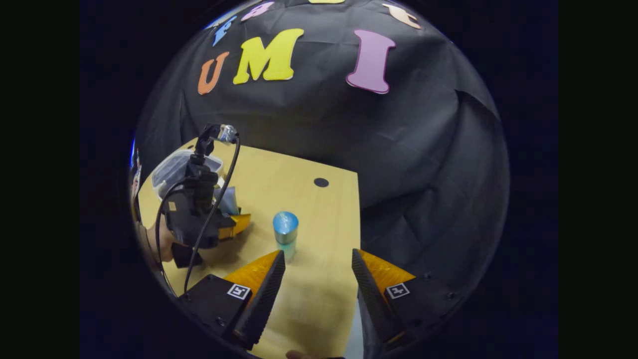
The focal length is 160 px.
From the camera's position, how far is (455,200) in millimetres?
565

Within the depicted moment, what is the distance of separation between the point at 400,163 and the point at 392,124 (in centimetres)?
21.5

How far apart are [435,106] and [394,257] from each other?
3.489 feet

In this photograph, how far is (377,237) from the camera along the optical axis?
1162mm

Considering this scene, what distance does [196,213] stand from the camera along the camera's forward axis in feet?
0.72

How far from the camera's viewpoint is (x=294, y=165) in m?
0.68

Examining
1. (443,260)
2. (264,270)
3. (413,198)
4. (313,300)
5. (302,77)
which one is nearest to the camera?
(264,270)

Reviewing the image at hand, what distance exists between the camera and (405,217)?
910mm

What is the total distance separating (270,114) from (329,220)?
54.4cm

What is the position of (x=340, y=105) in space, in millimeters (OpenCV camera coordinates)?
(95, -382, 530)

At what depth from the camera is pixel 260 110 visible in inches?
23.54

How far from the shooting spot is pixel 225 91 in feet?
1.79

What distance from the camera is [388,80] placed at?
41.6 cm

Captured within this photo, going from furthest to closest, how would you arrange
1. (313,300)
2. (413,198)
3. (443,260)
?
(413,198), (443,260), (313,300)

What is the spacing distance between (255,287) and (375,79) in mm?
674

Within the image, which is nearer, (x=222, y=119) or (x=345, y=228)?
(x=345, y=228)

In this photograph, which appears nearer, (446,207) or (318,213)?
(318,213)

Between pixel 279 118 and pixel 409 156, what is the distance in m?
0.60

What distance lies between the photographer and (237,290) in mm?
70

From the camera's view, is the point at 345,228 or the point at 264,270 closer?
the point at 264,270

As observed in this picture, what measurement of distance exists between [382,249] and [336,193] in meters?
0.85

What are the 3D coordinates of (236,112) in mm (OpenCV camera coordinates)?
(-380, -446, 624)

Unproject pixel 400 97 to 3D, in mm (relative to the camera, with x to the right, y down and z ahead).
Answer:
(324, -422, 460)
